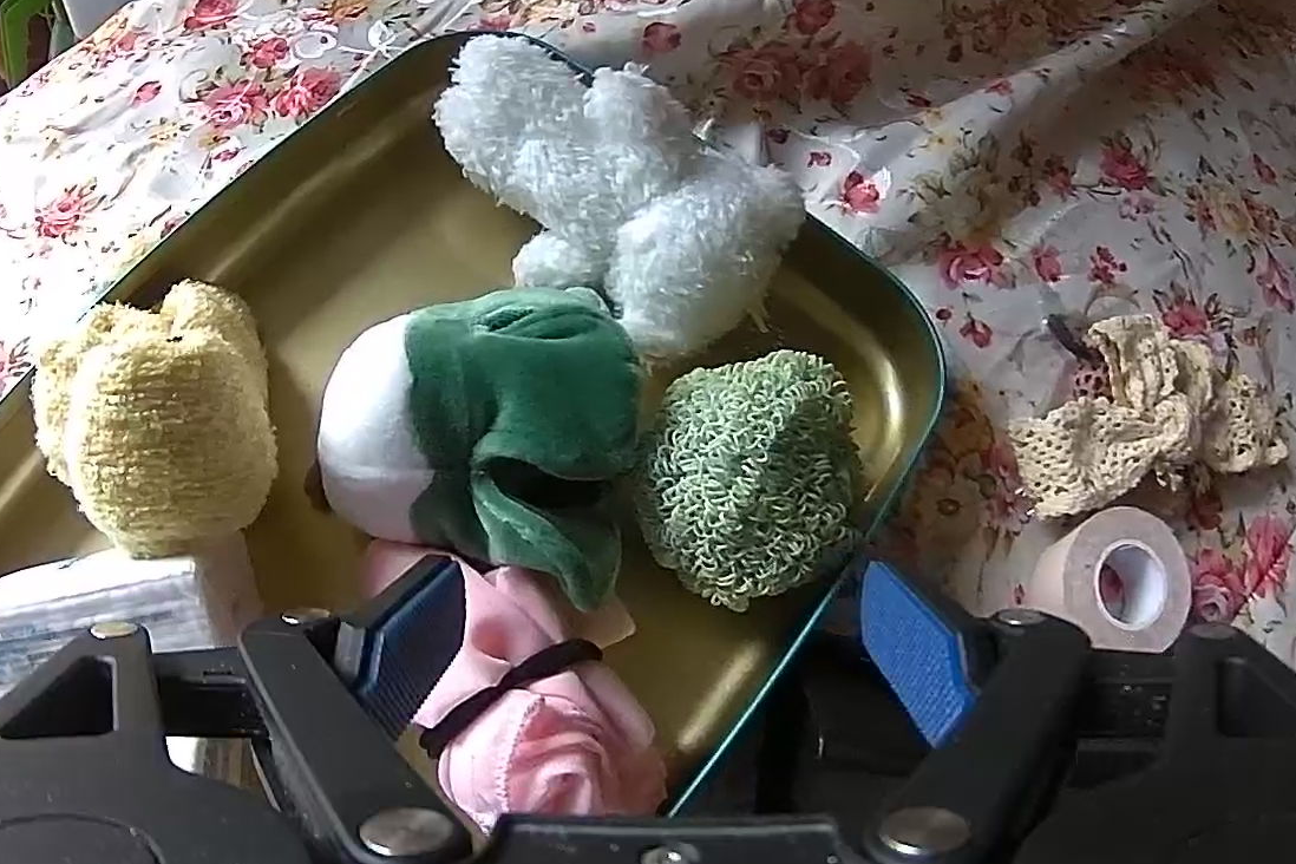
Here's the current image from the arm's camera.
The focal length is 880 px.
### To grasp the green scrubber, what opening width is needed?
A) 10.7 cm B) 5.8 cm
B)

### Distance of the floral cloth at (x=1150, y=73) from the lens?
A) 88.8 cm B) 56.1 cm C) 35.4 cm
C)

